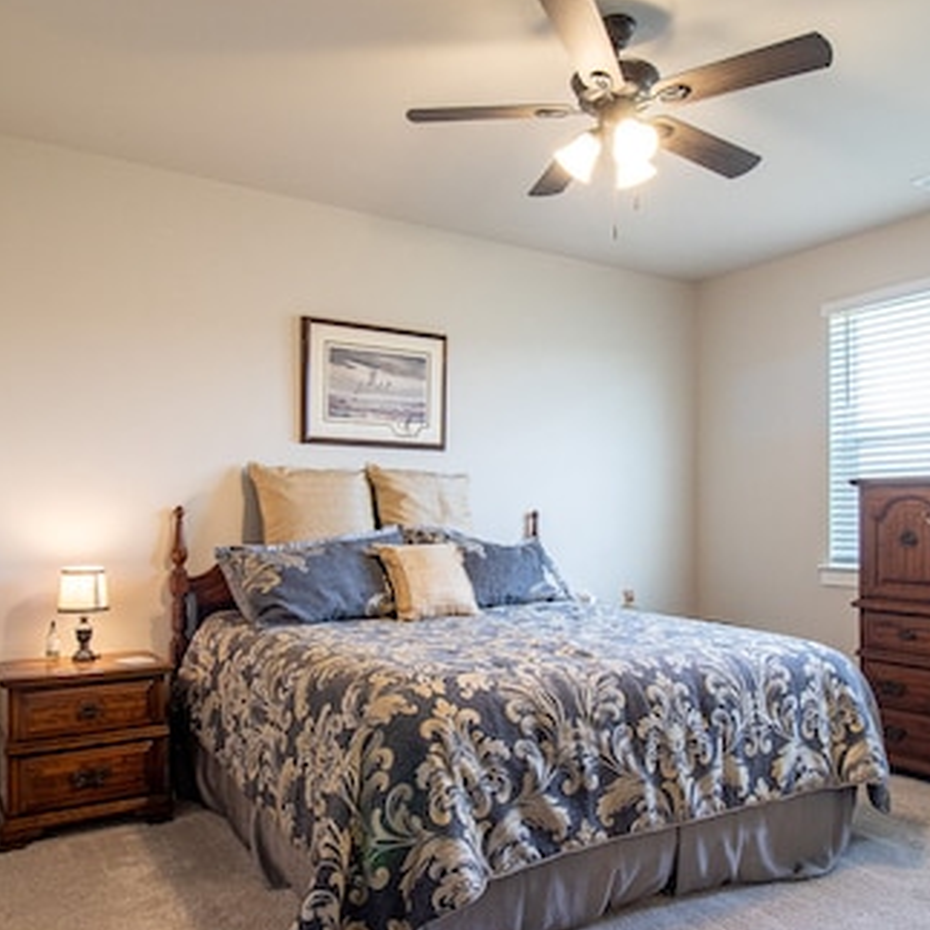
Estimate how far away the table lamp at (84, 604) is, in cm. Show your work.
Opposite edges: (82, 566), (82, 661)
Physical span ≈ 36.3 cm
Span in the image = 661 - 566 = 95 px
Focal length ≈ 840 px
Distance from the camera = focal length * physical span / span in the image = 840 * 36.3 / 95 = 321.0 cm
